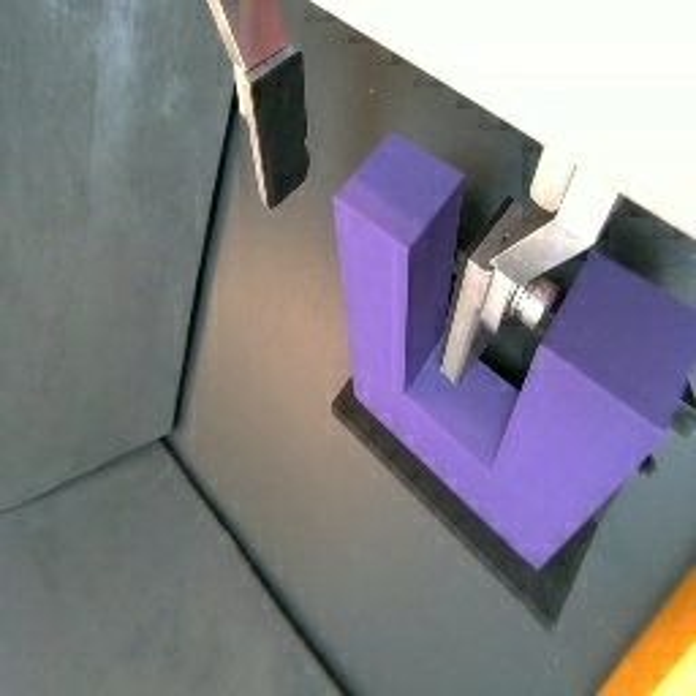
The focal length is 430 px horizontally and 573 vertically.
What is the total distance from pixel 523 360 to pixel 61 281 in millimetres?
306

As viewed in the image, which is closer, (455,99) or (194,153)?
(455,99)

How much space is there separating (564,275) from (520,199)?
0.032 metres

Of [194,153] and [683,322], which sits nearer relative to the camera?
[683,322]

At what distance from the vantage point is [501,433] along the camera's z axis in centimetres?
16.4

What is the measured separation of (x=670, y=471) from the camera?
0.554 feet

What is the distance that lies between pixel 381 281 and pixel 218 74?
0.627 feet

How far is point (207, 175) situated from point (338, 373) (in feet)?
0.446

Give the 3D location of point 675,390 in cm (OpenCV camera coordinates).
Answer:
(7.6, 0.7, 9.6)

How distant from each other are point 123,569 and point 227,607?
91mm

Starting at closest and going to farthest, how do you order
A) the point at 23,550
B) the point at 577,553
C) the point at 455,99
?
the point at 577,553 < the point at 455,99 < the point at 23,550

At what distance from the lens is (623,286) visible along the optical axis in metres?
0.109

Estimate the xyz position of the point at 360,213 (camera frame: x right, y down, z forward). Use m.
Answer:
(0.006, -0.031, 0.129)

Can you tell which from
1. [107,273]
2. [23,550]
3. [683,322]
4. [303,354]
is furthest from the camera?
[23,550]

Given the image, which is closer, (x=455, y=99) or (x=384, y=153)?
(x=384, y=153)

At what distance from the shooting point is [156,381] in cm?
33.8

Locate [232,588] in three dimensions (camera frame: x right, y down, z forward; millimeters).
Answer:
(-80, 135, 314)

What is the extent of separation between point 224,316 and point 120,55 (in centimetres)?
13.8

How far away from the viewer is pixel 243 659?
0.964 feet

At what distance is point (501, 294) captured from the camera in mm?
109

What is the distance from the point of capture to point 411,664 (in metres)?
0.252

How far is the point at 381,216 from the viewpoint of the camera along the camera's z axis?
12.8 cm

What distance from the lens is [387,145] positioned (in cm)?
14.2
